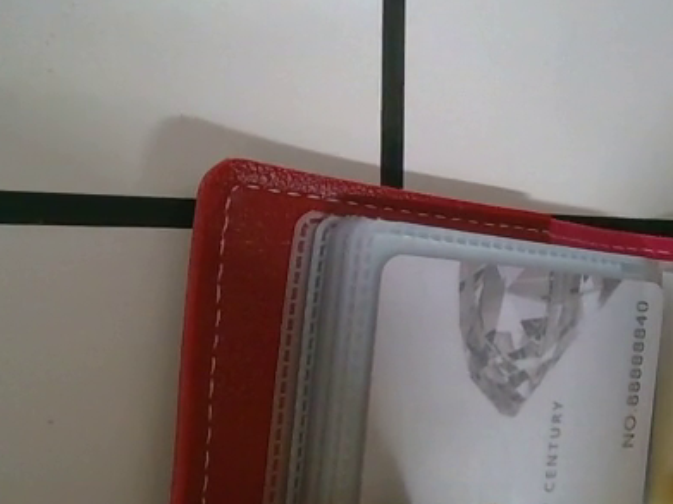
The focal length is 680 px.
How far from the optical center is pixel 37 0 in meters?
0.087

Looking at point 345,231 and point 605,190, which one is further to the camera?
point 605,190

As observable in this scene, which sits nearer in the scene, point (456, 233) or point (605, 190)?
point (456, 233)

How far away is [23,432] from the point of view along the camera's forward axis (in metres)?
0.086

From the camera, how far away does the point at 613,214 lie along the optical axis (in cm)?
12.4

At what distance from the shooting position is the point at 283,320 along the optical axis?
3.41 inches

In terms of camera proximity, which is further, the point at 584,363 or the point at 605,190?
the point at 605,190

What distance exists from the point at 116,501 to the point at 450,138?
7.2 centimetres

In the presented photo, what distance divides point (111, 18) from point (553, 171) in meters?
0.074

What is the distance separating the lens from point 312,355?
87 mm

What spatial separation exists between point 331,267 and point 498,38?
0.176ft

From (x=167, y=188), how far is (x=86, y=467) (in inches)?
1.47

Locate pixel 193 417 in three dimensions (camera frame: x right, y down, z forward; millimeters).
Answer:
(-17, 20, 84)

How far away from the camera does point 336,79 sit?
102 millimetres

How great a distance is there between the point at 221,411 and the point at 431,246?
0.035 metres

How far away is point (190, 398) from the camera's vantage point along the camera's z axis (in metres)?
0.084

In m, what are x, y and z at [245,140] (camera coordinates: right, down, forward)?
(-0.012, -0.015, 0.097)

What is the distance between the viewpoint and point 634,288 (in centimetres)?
10.6

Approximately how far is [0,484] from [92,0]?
6.1 centimetres

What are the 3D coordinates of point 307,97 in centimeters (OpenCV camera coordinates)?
(-0.4, -2.2, 10.0)

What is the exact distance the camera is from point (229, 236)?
0.084 metres
